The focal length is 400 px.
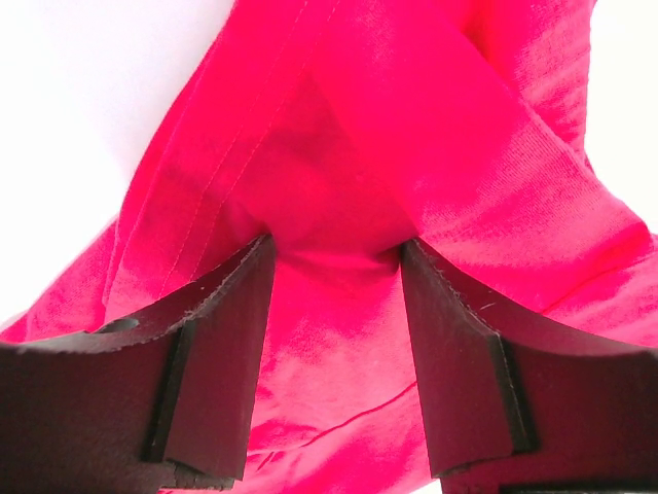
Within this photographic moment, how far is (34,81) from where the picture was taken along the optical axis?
13.9 centimetres

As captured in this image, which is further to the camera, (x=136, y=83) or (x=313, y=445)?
(x=313, y=445)

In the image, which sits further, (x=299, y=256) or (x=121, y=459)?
(x=299, y=256)

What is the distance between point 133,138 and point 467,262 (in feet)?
0.479

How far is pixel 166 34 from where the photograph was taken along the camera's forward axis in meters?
0.138

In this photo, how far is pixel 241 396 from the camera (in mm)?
122

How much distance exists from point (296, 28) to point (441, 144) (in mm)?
67

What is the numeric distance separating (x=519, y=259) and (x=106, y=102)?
0.596 ft

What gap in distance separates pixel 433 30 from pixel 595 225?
114 mm

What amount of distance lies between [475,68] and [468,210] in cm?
5.4

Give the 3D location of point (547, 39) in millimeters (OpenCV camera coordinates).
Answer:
(78, -70, 144)

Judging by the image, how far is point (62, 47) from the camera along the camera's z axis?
0.136 m

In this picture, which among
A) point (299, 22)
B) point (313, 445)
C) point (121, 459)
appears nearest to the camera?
point (121, 459)

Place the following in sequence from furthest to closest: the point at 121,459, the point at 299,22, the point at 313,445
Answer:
1. the point at 313,445
2. the point at 299,22
3. the point at 121,459

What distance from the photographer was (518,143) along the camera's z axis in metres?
0.155

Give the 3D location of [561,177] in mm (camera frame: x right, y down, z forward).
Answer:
(95, -23, 164)

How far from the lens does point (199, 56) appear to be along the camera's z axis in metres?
0.142

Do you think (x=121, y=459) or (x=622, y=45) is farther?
(x=622, y=45)

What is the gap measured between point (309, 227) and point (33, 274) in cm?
11.6

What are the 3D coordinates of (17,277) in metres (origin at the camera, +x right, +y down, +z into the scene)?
(-0.128, 0.018, 0.164)

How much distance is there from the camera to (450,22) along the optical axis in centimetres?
14.0

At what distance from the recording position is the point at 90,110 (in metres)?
0.144

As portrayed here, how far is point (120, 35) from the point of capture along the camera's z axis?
5.39 inches
